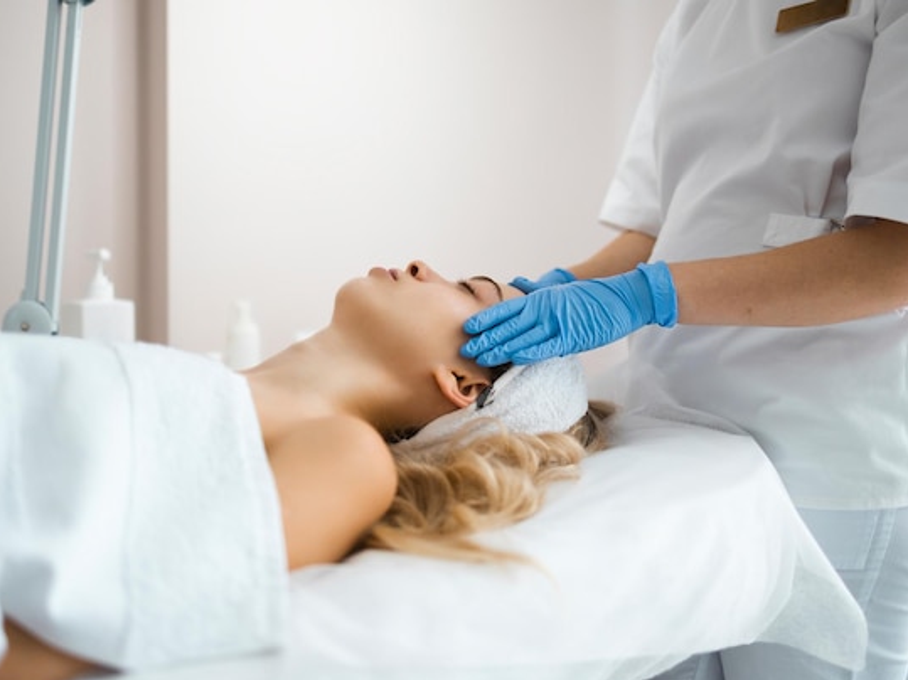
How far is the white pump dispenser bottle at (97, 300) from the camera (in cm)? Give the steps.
Edges: (100, 247), (100, 339)
True span ≈ 19.9 cm
Apparent span = 339 - 247 = 92 px
Focal length ≈ 880 px
Depth = focal length * true span / apparent span = 880 * 19.9 / 92 = 190.3 cm
